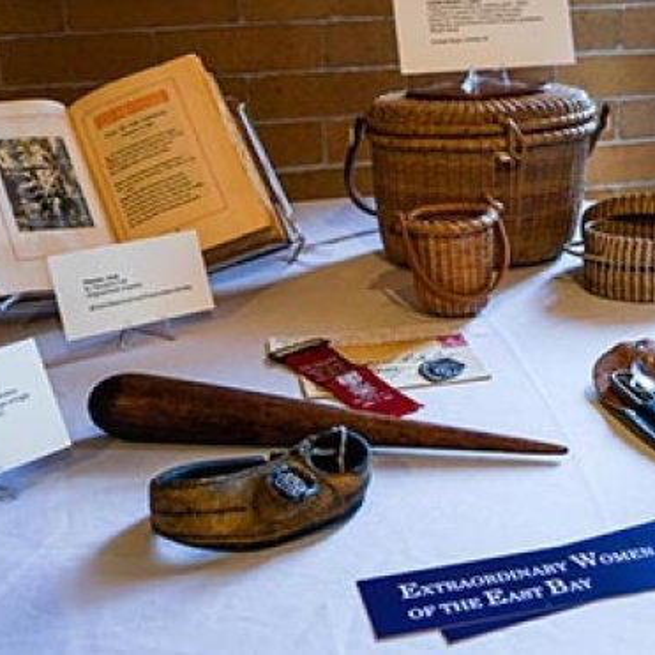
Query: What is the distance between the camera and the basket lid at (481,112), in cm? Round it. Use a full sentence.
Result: The depth of the basket lid at (481,112) is 164 cm.
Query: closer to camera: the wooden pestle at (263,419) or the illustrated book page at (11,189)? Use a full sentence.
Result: Comparing how far the wooden pestle at (263,419) and the illustrated book page at (11,189) are from the camera, the nearer is the wooden pestle.
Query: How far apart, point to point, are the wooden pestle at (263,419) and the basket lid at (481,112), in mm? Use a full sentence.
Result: The wooden pestle at (263,419) and the basket lid at (481,112) sit about 480 mm from each other.
